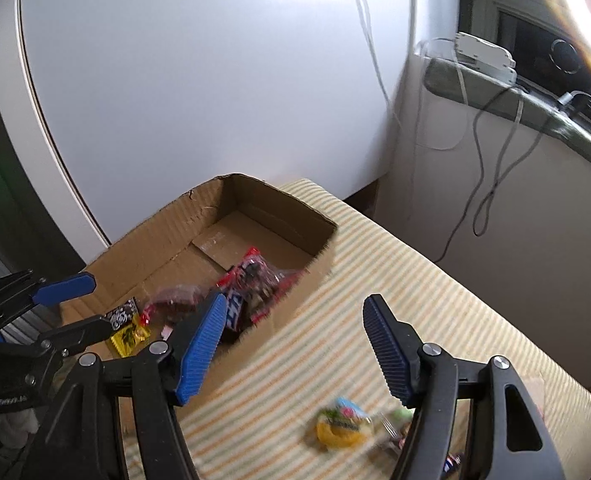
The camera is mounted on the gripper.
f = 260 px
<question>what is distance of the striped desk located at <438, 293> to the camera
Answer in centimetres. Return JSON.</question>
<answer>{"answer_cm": 24.7}</answer>
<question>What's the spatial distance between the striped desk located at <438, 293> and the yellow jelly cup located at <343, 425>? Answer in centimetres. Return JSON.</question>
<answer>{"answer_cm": 16.9}</answer>
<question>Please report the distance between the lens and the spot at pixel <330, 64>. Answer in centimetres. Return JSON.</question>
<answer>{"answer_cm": 32.3}</answer>
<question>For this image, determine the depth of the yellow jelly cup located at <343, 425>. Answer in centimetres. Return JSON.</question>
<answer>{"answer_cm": 15.8}</answer>
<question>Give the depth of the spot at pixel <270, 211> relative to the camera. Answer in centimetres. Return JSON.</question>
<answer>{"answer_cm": 30.0}</answer>
